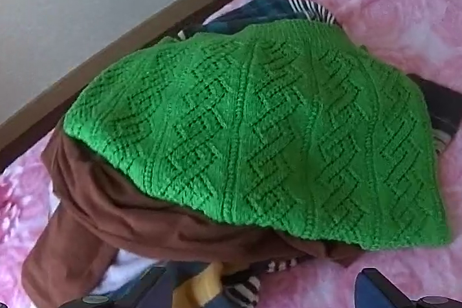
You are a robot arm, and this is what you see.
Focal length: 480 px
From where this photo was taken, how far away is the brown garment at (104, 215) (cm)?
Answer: roughly 46.2 centimetres
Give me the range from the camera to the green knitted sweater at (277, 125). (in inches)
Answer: roughly 18.6 inches
